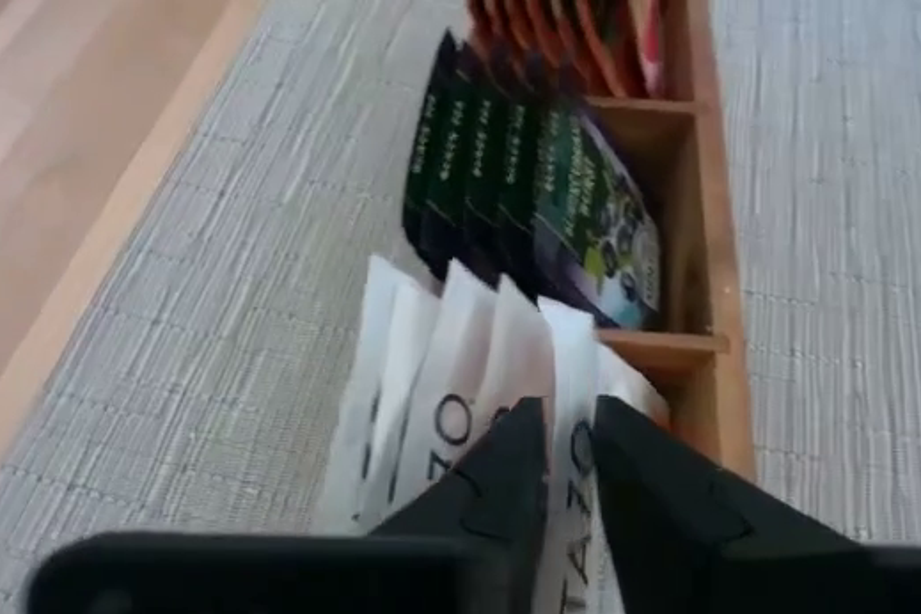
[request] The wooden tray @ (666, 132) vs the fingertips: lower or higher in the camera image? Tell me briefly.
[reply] The wooden tray @ (666, 132) is higher in the camera image.
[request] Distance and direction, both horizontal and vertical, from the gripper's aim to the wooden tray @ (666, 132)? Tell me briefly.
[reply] You'd go 1.5 inches to the right and 2.0 inches up.
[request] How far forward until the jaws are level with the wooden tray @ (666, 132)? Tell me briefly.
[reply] The wooden tray @ (666, 132) is 3.3 inches ahead.
